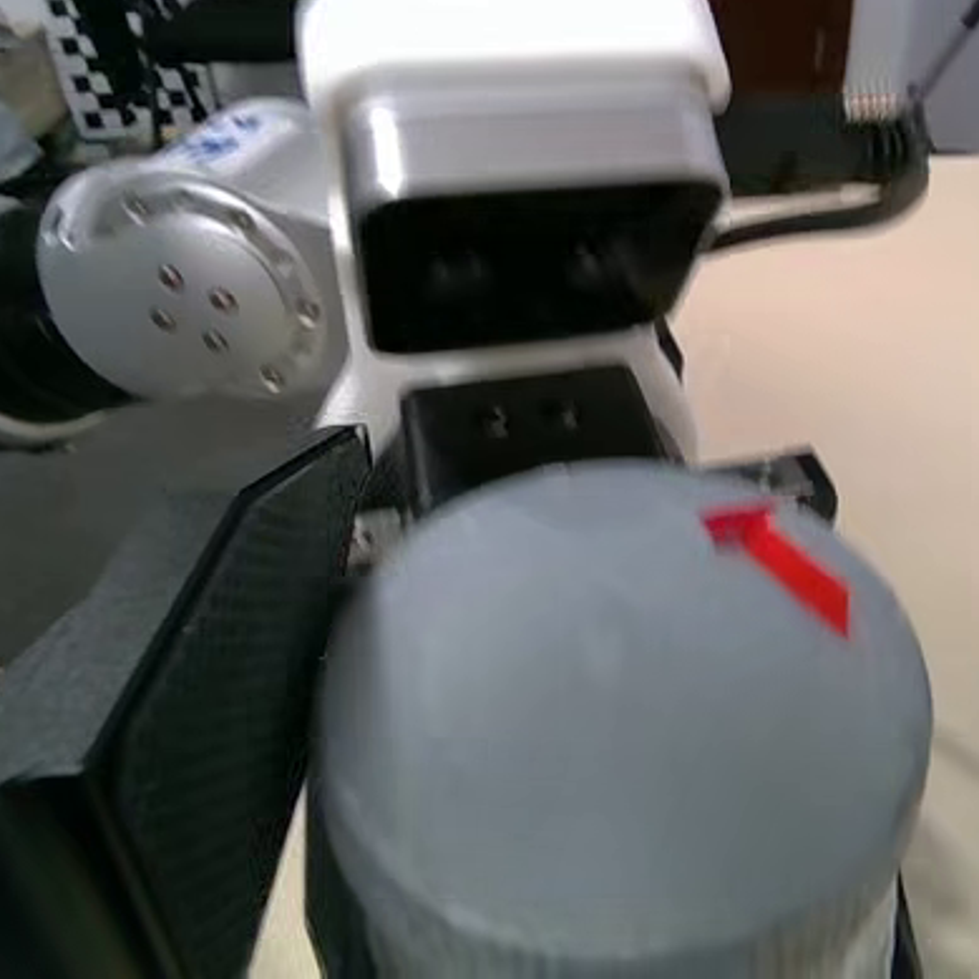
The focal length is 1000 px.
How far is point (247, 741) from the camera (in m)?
0.07
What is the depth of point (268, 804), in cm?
7.1
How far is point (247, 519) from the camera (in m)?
0.07
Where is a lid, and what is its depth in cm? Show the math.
Position in the image: (622, 718)
Endpoints: (318, 721), (929, 721)
Size in the image = 929 - 318 = 611 px
True size ~ 4.7 cm
Distance = focal length * true size / size in the image = 1000 * 4.7 / 611 = 7.7 cm
